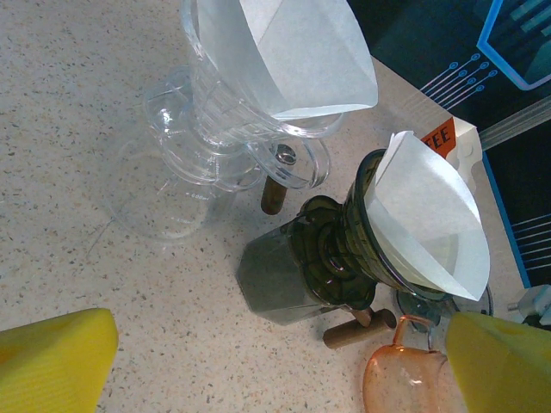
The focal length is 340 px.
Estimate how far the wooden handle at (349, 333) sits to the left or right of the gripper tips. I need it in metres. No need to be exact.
Should be 0.06 metres to the right.
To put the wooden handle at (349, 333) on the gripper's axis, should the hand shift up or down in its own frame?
It's down.
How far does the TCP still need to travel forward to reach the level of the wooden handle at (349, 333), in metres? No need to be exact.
0.16 metres or so.
